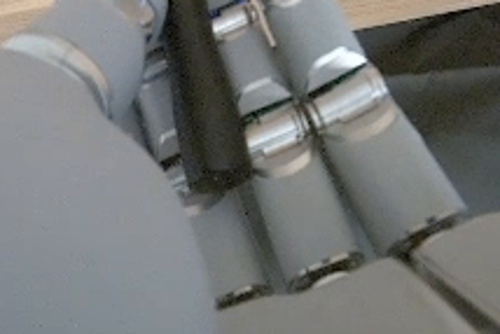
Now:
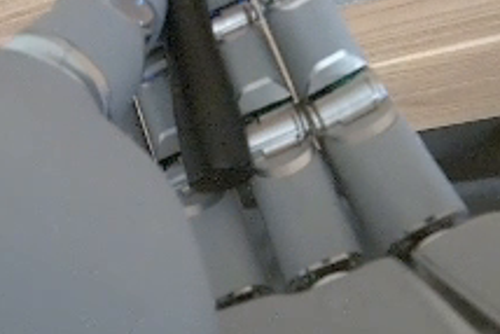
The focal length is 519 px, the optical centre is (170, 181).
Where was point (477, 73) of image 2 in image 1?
out of view
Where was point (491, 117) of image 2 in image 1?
[407, 21]
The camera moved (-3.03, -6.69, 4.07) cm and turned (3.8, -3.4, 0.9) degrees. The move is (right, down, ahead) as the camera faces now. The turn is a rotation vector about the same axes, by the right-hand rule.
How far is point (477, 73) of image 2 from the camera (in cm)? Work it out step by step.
Same point in image 1: out of view, so can't triangulate
Depth by eye: about 40.2 cm
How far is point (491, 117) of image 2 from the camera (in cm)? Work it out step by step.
Same point in image 1: (407, 21)
Lens distortion: small, but non-square pixels can throw off triangulation
Depth by eye: about 50.1 cm
